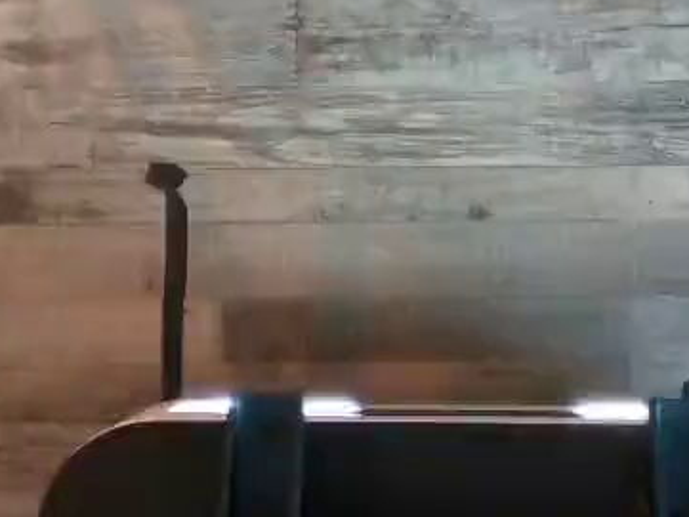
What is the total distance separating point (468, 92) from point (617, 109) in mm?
128

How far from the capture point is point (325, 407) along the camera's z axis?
69.4 centimetres

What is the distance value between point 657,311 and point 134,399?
0.456 metres

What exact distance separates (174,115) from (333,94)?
0.454 ft

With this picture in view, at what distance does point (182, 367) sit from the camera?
100.1 centimetres

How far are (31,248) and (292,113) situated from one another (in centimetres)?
25.5

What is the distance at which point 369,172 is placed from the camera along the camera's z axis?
0.990m

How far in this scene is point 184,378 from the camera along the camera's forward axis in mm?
1001

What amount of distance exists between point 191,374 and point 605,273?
1.205ft

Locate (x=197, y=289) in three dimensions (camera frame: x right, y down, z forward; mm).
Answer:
(-127, 26, 1001)

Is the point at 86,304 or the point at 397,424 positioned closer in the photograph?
the point at 397,424

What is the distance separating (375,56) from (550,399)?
332 mm

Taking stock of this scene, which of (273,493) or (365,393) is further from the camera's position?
(365,393)

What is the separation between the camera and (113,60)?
1.004 meters

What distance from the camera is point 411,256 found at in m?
0.988

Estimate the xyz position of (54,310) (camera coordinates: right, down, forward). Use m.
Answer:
(-0.251, 0.044, 1.010)

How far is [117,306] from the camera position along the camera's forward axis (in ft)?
3.301

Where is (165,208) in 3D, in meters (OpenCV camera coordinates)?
(-0.155, -0.043, 1.003)

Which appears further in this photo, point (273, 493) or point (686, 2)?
point (686, 2)

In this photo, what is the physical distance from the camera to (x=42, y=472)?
1.009 m

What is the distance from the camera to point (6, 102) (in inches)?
39.83
